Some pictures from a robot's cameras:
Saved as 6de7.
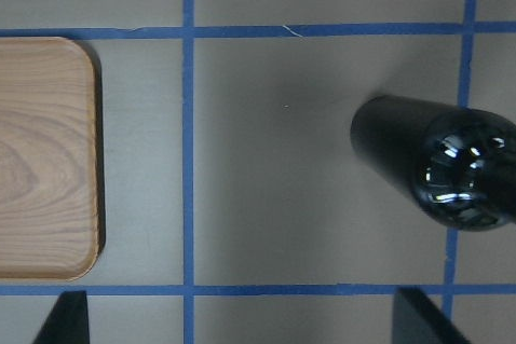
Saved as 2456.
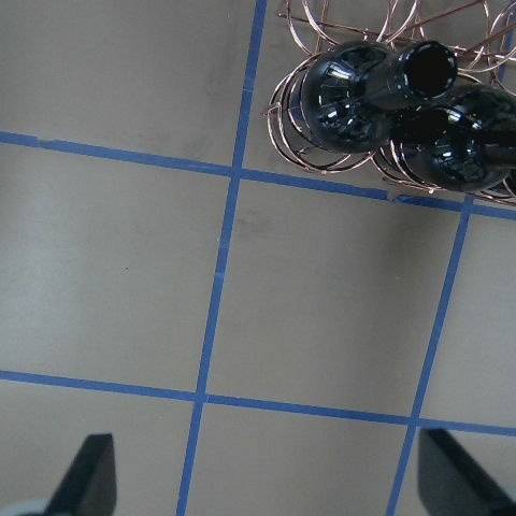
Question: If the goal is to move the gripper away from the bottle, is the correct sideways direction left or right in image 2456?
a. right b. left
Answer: b

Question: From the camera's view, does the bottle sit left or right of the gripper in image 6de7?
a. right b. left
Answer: a

